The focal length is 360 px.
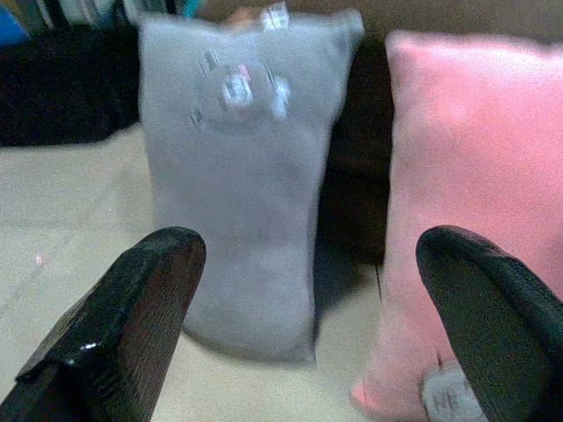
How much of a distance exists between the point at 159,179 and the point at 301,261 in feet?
0.613

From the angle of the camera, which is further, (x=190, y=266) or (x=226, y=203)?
(x=226, y=203)

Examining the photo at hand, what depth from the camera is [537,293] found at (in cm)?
6.6

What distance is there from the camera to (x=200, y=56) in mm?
364

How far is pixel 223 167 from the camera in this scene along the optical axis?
0.360 m

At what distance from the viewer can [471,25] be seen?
1.121 feet

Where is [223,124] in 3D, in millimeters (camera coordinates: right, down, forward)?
(-58, -83, 348)

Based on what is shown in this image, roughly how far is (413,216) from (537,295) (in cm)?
28.2

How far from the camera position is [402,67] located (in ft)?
1.066

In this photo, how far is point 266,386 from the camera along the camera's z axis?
458mm

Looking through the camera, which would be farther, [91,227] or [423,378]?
[91,227]

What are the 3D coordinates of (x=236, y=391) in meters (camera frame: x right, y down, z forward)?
(-0.060, 0.227, 0.454)

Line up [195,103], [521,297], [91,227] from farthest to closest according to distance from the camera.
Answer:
[91,227]
[195,103]
[521,297]

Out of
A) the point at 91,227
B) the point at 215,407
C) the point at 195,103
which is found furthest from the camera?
the point at 91,227

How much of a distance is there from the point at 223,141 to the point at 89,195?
61.8 centimetres

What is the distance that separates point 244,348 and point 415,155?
301mm

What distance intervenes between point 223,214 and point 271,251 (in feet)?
0.226

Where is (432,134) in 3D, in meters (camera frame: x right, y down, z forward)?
(0.127, -0.066, 0.308)

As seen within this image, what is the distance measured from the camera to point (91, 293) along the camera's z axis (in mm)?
66

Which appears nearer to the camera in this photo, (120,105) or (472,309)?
(472,309)

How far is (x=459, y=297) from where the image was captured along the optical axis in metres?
0.086

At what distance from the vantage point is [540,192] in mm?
278

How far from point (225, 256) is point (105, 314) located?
0.342m
